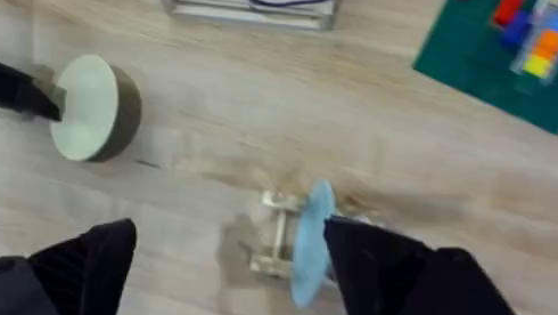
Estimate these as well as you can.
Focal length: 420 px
What is the Euclidean distance between the blue plate at 313,242 and the rack at 281,242 in cm? Format: JSON Answer: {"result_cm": 7.1}
How broad is the cream plate at 85,107 in cm? Format: JSON Answer: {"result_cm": 9.0}
depth from camera for the rack at 281,242
(Unit: cm) Format: JSON Answer: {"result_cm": 43.9}
How much distance separates the camera from the blue plate at 313,242 in cm? Format: JSON Answer: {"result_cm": 37.2}
Say the depth of the cream plate at 85,107. (Unit: cm) Format: JSON Answer: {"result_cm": 45.3}
